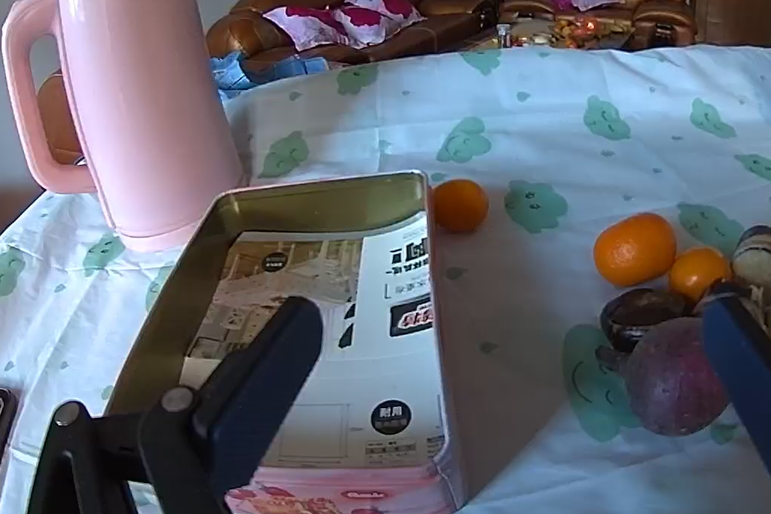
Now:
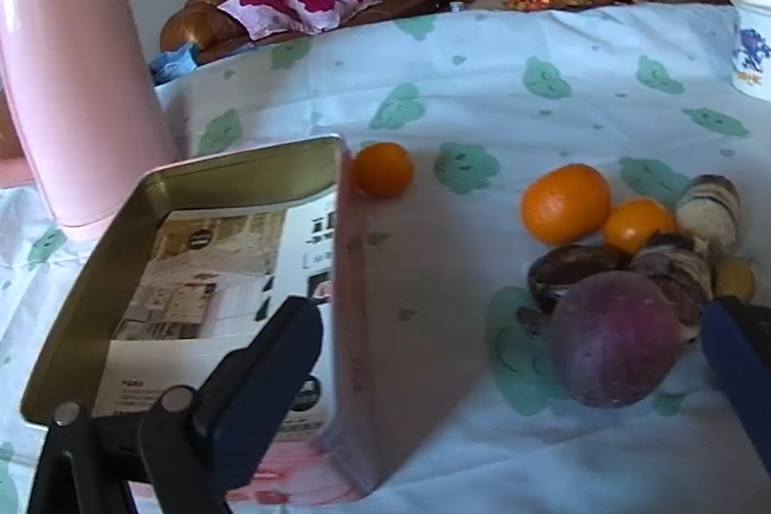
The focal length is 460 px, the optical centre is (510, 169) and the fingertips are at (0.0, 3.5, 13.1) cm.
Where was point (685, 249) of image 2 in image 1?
[744, 297]
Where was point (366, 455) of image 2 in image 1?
[461, 477]
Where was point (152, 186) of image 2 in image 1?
[226, 207]
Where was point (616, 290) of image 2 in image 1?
[691, 336]
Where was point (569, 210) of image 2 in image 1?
[641, 257]
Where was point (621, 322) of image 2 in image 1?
[696, 364]
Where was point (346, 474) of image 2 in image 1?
[448, 494]
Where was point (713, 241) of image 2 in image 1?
[766, 289]
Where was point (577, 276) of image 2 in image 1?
[652, 320]
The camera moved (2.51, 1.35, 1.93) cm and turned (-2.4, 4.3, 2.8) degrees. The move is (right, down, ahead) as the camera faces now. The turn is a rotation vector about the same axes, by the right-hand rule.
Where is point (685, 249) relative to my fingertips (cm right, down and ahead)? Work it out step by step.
In image 1: (744, 297)
Lens distortion: too large to triangulate
Depth by eye ≈ 18.4 cm
Right of the camera ≈ 7.5 cm
Down from the camera ≈ 3.4 cm
Offset = (right, down, depth) - fingertips = (7.5, 3.4, 18.4) - (0.0, 3.5, 13.1) = (7.5, -0.1, 5.3) cm
Is that point where the fingertips would close? no
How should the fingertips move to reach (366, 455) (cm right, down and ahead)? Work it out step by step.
In image 1: (461, 477)
Lens distortion: too large to triangulate
Depth by eye ≈ 12.7 cm
Right of the camera ≈ -4.8 cm
Down from the camera ≈ 9.6 cm
Offset = (right, down, depth) - fingertips = (-4.8, 9.6, 12.7) - (0.0, 3.5, 13.1) = (-4.8, 6.1, -0.4) cm
Is that point where the fingertips would close? no
